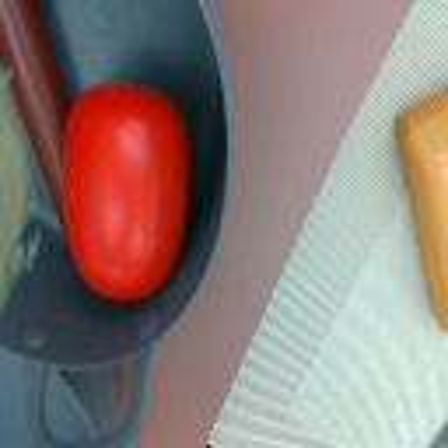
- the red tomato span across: 4.5 centimeters
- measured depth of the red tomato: 15.1 centimeters
